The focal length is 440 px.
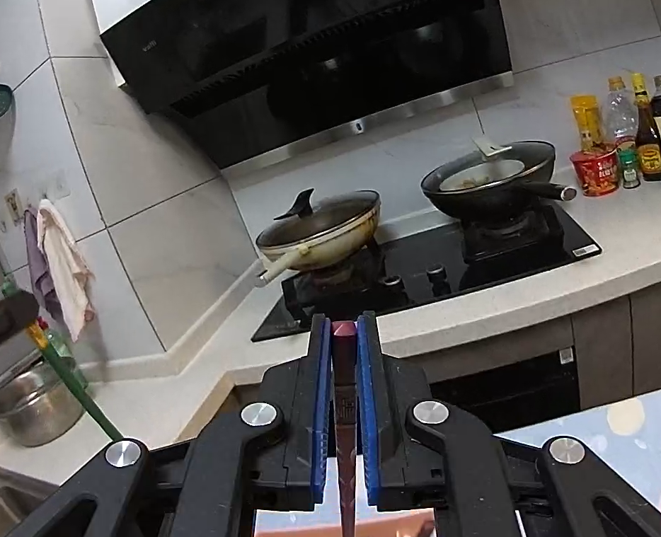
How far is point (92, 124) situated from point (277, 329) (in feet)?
2.025

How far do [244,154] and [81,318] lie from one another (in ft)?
2.148

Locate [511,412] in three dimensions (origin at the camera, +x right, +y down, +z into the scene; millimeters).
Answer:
(353, 294, 787)

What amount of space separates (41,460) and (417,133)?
1.248 m

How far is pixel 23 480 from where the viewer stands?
651 millimetres

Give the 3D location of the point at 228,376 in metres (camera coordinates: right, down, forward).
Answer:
(-0.208, 0.225, 0.870)

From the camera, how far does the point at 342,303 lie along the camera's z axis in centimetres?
97.4

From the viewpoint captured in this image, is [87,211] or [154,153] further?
[154,153]

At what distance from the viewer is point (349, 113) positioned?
1.119m

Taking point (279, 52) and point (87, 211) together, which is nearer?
point (87, 211)

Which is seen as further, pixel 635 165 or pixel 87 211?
pixel 635 165

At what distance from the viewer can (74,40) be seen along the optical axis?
0.782 meters

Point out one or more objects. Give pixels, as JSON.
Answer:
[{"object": "dark red chopstick", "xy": [348, 536]}, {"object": "green chopstick", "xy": [87, 402]}]

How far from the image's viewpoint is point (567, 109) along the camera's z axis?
104.4 centimetres

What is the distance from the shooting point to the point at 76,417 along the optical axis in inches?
32.97

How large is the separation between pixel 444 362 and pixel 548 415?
0.876 feet

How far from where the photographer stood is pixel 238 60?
34.51 inches

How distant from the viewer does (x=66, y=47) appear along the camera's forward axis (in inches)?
29.87
